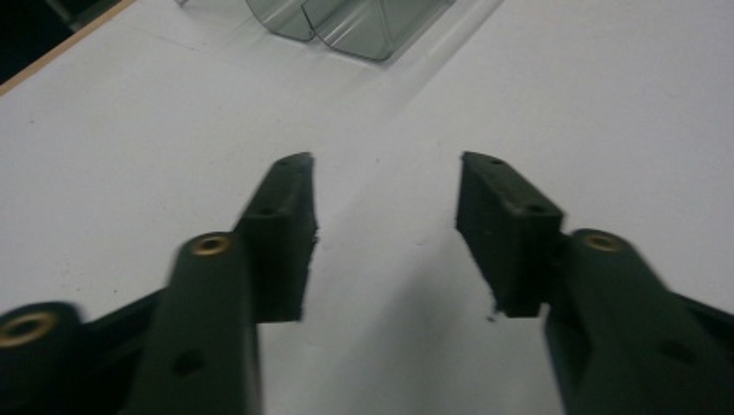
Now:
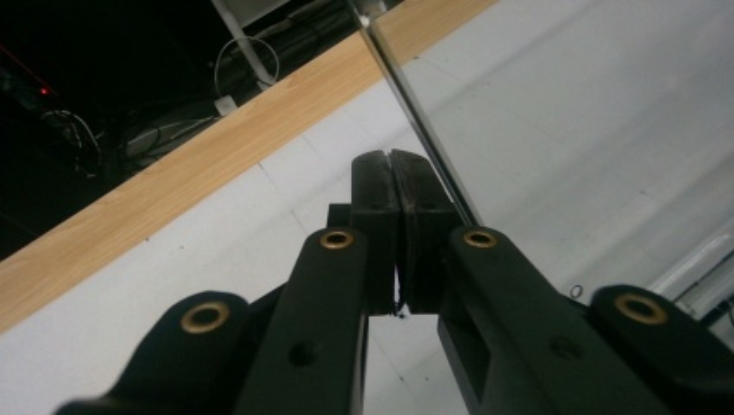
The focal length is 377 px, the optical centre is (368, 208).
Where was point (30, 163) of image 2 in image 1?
out of view
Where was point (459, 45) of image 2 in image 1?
out of view
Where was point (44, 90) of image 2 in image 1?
out of view
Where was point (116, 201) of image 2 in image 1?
[5, 88]
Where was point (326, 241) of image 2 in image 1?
on the gripper
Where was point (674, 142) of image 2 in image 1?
out of view
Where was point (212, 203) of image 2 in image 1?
[80, 45]
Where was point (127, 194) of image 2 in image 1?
[13, 82]
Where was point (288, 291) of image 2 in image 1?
on the gripper
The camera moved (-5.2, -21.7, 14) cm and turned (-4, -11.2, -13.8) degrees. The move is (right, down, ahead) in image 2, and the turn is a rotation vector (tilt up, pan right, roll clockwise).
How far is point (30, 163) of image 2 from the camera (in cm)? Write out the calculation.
In image 1: out of view, so can't triangulate
Depth ≈ 104.5 cm
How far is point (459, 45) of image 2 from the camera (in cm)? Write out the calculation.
In image 1: out of view, so can't triangulate
Depth ≈ 23.6 cm
